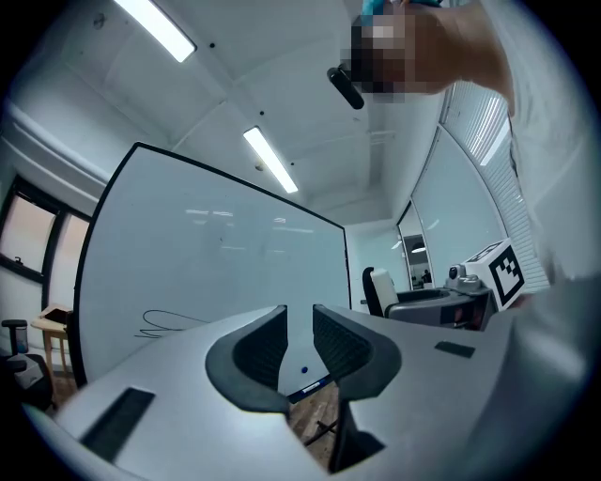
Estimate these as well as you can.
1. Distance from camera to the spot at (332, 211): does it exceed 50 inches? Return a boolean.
True
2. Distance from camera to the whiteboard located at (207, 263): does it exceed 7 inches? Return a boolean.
True
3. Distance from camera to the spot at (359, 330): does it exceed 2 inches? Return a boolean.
True
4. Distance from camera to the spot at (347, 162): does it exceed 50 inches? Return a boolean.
True
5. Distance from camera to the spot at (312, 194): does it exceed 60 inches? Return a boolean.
True
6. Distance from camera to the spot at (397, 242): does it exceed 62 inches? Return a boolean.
True
